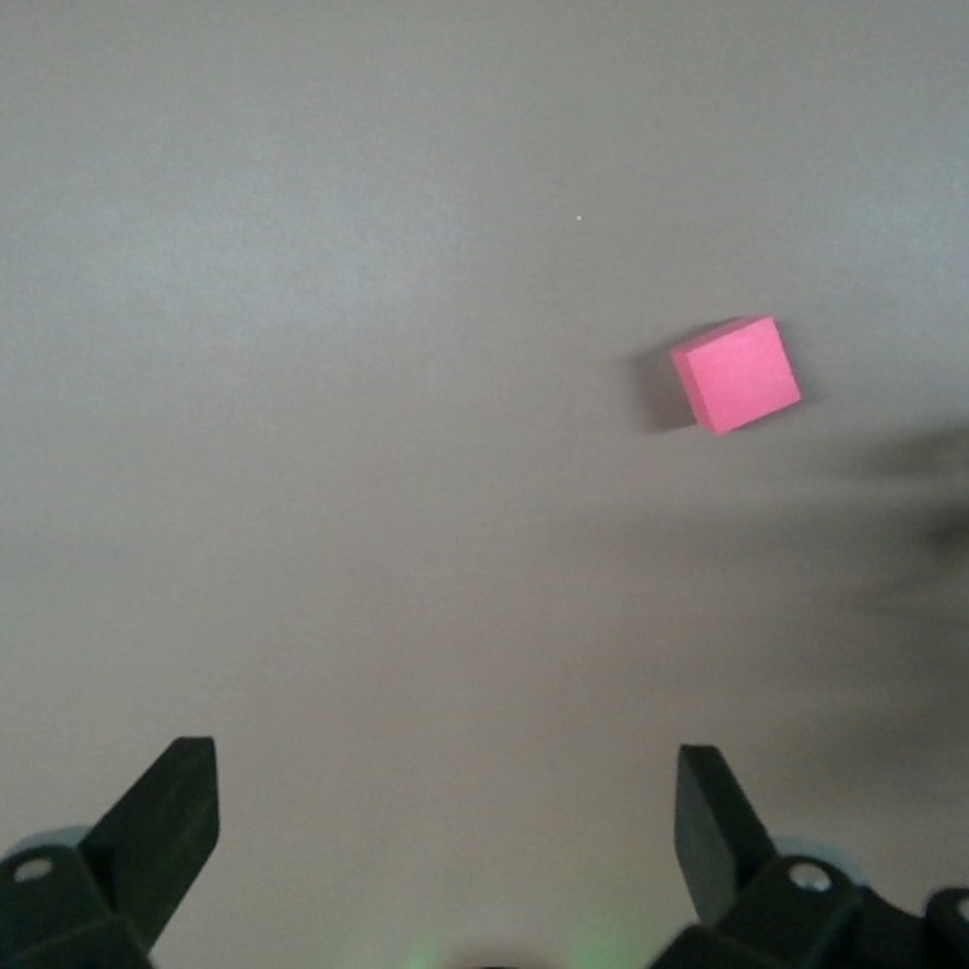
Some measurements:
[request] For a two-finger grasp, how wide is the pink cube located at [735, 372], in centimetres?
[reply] roughly 6.5 cm
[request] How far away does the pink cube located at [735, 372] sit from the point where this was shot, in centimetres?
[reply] roughly 50.9 cm
